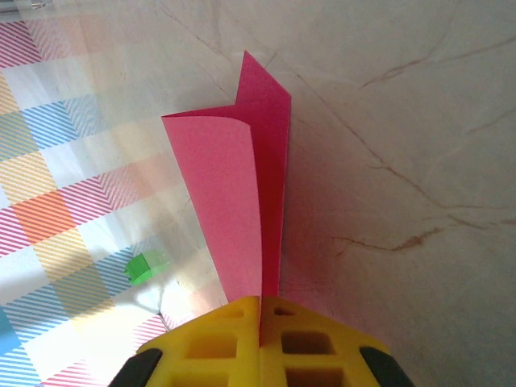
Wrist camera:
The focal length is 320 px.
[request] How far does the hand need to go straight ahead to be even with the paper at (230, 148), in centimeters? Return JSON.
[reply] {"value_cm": 2.7}
